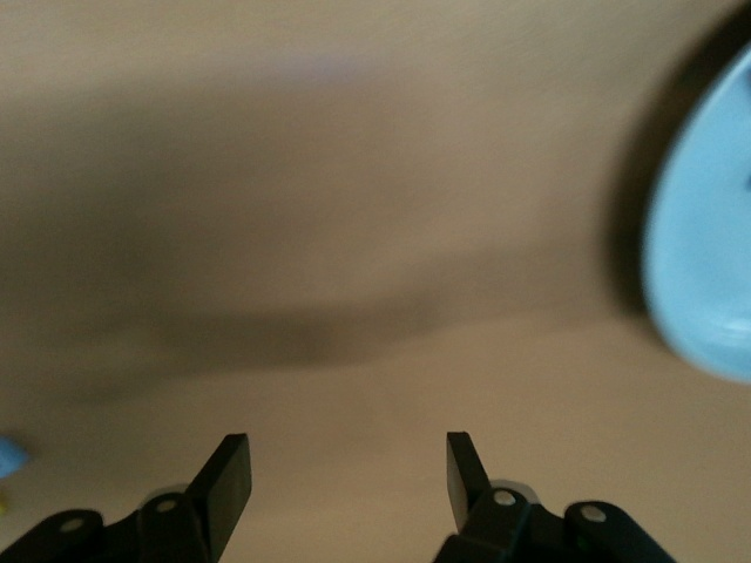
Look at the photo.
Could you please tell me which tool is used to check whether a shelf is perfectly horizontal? A spirit level
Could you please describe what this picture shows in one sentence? A black two-fingered gripper is held over a plain tan surface with soft shadows, with part of a light blue object at the right edge and a small bit of blue and yellow at the left edge.
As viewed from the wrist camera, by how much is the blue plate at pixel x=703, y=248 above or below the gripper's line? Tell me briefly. A correction of 7.0 cm up.
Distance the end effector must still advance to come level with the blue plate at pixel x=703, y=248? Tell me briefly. Around 6.0 cm forward.
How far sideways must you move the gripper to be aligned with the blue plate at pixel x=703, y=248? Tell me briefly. Something like 16.8 cm to the right.
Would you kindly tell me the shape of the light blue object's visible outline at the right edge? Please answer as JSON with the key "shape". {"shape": "curved"}
